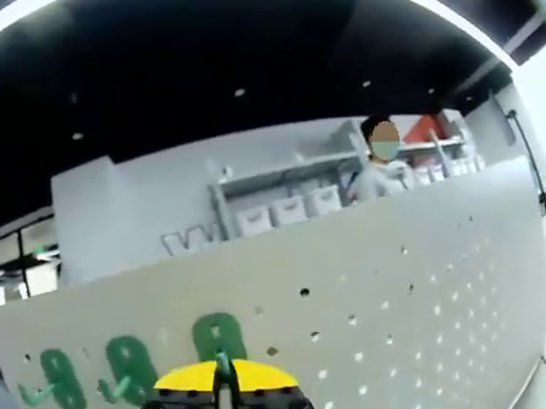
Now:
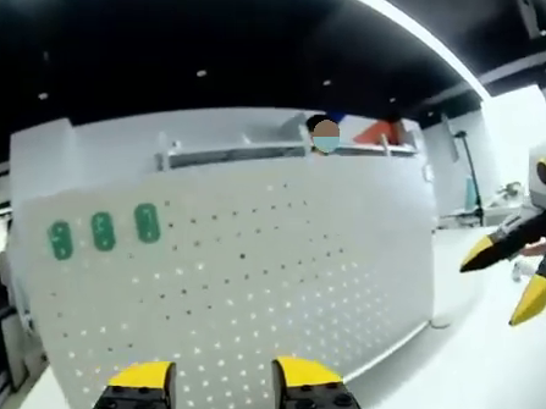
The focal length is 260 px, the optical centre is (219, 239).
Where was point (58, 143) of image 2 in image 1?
[100, 183]
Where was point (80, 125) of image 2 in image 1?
[121, 162]
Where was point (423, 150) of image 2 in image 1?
[470, 139]
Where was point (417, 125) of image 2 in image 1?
[458, 113]
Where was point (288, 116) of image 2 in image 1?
[336, 125]
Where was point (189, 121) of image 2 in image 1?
[236, 145]
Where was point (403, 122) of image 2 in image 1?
[445, 113]
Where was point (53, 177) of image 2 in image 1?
[100, 218]
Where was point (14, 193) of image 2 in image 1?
[60, 237]
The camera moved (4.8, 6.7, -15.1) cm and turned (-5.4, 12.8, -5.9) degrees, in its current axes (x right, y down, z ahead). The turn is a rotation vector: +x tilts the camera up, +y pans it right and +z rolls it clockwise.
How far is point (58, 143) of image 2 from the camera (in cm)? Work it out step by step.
Match in image 1: (100, 183)
Lens distortion: too large to triangulate
Depth ~ 222.8 cm
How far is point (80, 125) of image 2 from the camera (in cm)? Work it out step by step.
Match in image 1: (121, 162)
Lens distortion: too large to triangulate
Depth ~ 239.3 cm
